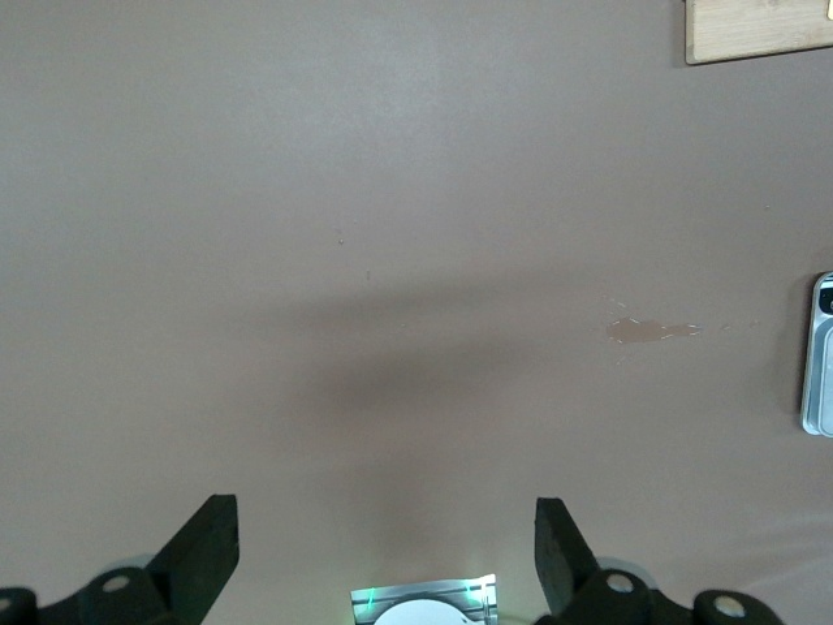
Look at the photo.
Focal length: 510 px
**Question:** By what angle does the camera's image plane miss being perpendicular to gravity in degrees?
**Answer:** 15

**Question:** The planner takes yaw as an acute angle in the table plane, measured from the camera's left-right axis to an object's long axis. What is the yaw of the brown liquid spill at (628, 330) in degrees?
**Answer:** 1

